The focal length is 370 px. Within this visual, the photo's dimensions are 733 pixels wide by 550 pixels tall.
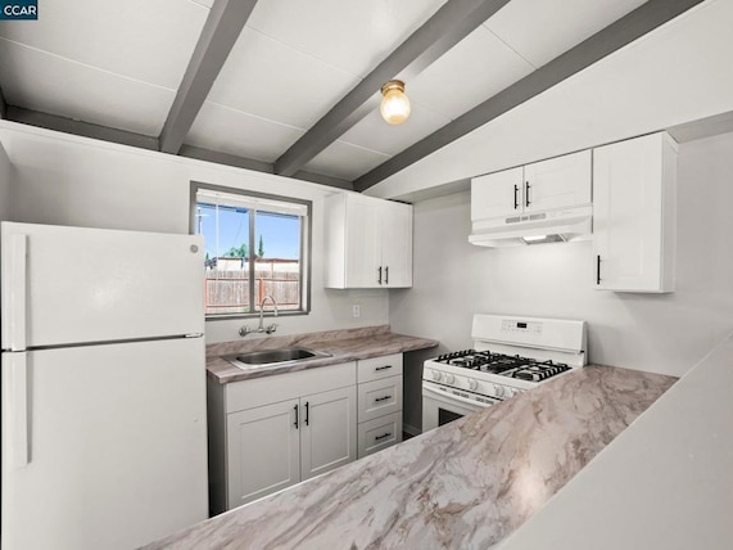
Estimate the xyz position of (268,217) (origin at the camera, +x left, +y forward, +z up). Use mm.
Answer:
(826, 3118, 484)

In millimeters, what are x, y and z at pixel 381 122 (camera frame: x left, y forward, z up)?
(-114, 2718, 1125)

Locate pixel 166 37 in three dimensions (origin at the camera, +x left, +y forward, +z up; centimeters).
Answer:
(97, 179, 115)

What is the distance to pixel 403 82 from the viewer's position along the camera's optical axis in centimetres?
210

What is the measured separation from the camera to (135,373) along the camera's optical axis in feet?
5.72

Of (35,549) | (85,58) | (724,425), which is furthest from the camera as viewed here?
(85,58)

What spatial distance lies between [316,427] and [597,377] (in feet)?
5.78

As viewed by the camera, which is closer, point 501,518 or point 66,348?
point 501,518

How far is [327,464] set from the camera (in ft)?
8.40

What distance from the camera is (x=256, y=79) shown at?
2140mm

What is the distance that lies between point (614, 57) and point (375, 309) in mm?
2609

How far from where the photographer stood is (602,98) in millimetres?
2069

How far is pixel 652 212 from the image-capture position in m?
1.92

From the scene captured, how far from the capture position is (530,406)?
1.50 m

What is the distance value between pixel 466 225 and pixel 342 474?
255 cm

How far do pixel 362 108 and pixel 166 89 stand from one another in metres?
1.14

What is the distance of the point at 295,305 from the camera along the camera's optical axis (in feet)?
10.6

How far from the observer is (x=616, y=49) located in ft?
6.53

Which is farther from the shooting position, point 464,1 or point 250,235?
point 250,235

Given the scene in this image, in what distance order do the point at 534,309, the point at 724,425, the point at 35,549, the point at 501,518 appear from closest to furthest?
1. the point at 724,425
2. the point at 501,518
3. the point at 35,549
4. the point at 534,309

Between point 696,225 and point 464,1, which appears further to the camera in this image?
point 696,225

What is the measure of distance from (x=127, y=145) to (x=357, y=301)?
2.16 meters

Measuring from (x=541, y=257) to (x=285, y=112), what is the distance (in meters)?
2.06
